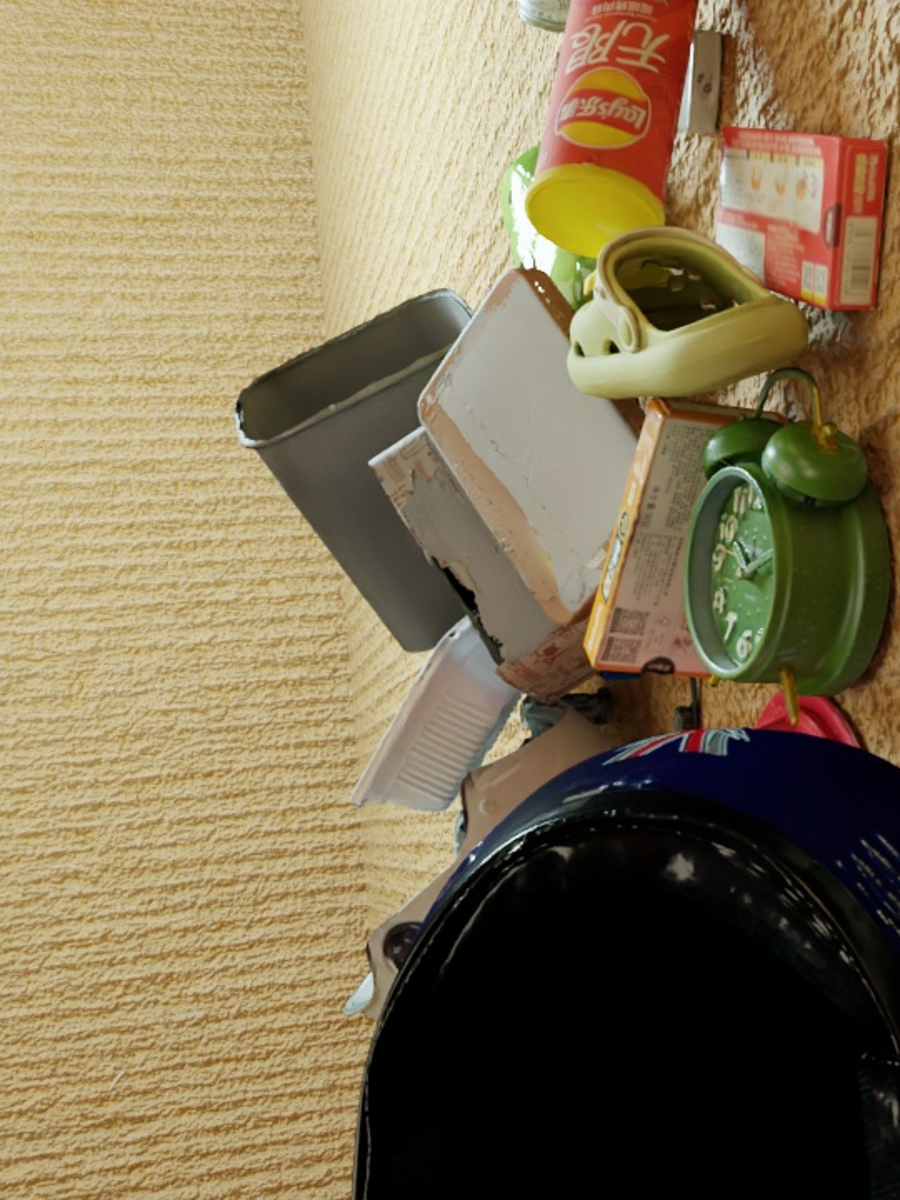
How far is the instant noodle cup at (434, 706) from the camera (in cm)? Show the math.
Edge pixels: (468, 618), (357, 806)
Physical size: about 15.1 cm
Apparent size = sqrt((468 - 357)^2 + (806 - 618)^2) = 218 px
Focal length: about 1530 px
Distance from the camera = focal length * physical size / apparent size = 1530 * 15.1 / 218 = 106.0 cm
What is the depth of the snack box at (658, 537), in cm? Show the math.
Edge pixels: (686, 400), (644, 672)
Physical size: about 14.6 cm
Apparent size = sqrt((686 - 644)^2 + (672 - 400)^2) = 275 px
Distance from the camera = focal length * physical size / apparent size = 1530 * 14.6 / 275 = 81.2 cm
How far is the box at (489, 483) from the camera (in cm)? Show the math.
Edge pixels: (514, 270), (552, 700)
Physical size: about 26.6 cm
Apparent size = sqrt((552 - 514)^2 + (700 - 270)^2) = 432 px
Distance from the camera = focal length * physical size / apparent size = 1530 * 26.6 / 432 = 94.2 cm
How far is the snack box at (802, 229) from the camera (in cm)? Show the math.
Edge pixels: (805, 132), (805, 304)
Physical size: about 8.3 cm
Apparent size = 304 - 132 = 172 px
Distance from the camera = focal length * physical size / apparent size = 1530 * 8.3 / 172 = 73.8 cm
